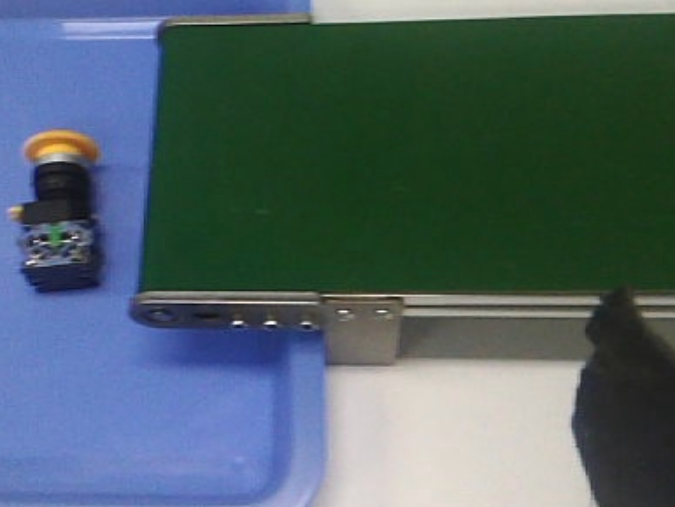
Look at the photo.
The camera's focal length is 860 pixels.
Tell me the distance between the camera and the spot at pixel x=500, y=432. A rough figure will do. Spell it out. Thirty-nine centimetres
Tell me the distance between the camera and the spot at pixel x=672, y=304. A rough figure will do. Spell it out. Thirty-six centimetres
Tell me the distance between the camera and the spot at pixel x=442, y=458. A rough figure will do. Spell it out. Thirty-nine centimetres
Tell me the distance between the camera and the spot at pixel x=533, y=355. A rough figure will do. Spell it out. Forty-one centimetres
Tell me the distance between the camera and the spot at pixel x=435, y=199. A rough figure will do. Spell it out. Thirty-eight centimetres
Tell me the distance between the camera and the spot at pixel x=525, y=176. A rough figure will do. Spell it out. Thirty-eight centimetres
